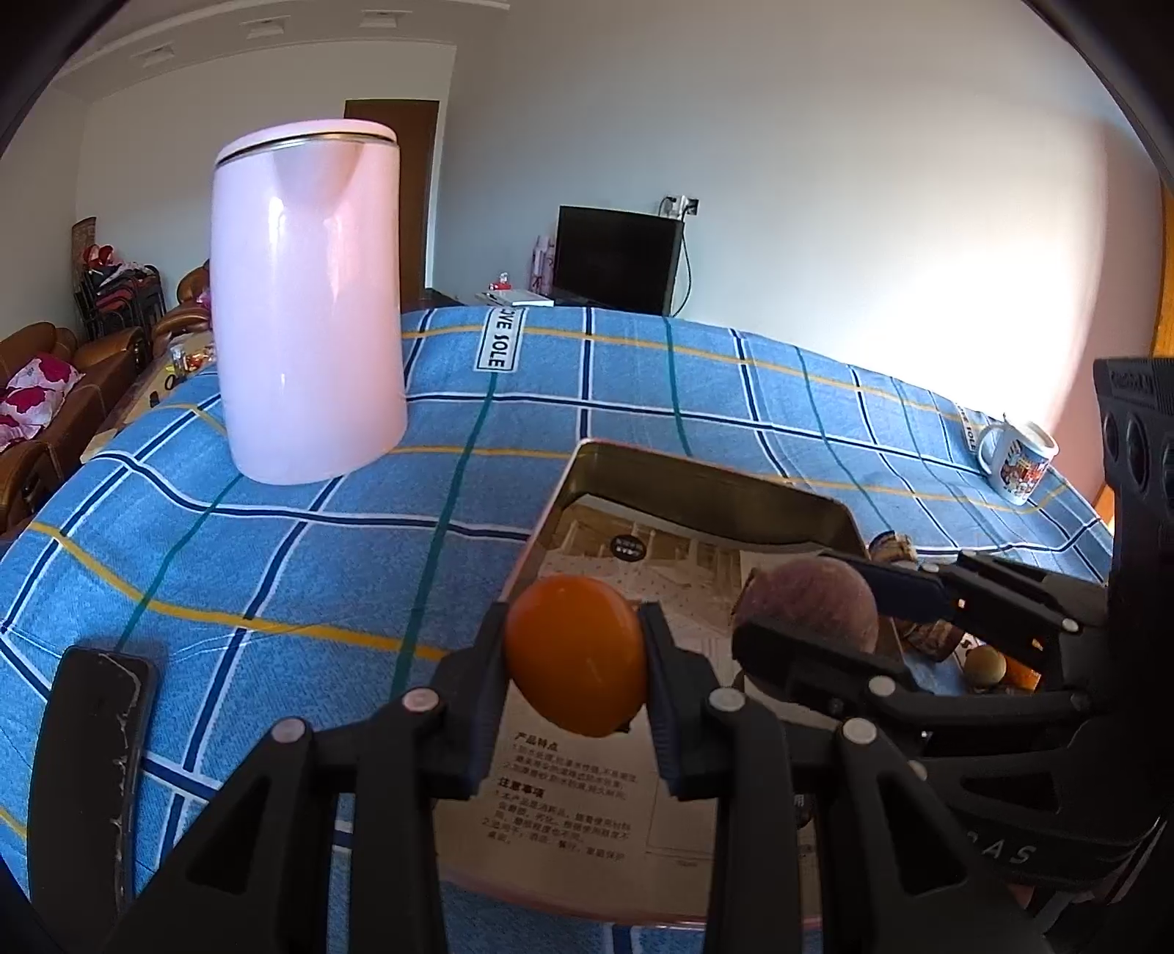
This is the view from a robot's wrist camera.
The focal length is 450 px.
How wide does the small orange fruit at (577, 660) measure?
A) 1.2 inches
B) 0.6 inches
A
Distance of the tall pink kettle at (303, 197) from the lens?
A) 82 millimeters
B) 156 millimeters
B
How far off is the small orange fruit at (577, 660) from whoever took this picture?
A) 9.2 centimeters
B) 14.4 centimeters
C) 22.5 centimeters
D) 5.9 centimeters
A
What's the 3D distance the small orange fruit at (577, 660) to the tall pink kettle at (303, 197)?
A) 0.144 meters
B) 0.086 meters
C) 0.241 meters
C
